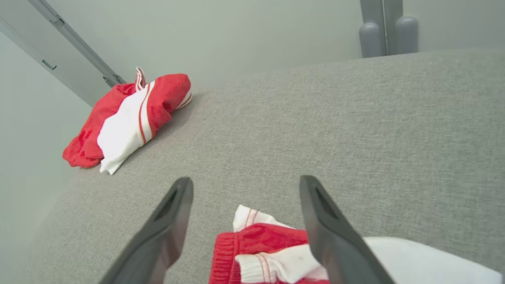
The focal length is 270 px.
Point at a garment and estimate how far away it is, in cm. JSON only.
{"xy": [130, 127], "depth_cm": 38.2}
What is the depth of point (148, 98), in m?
0.376
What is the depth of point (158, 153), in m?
0.375
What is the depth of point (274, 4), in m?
0.584
